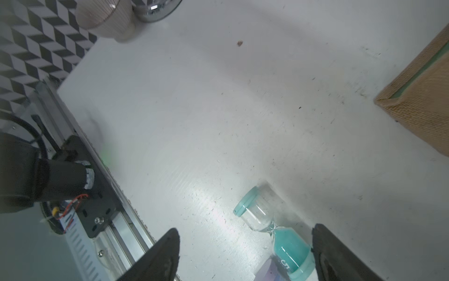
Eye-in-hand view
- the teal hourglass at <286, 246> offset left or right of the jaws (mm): 60 to the right
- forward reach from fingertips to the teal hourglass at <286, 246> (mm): 51
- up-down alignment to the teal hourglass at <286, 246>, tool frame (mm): 91 down
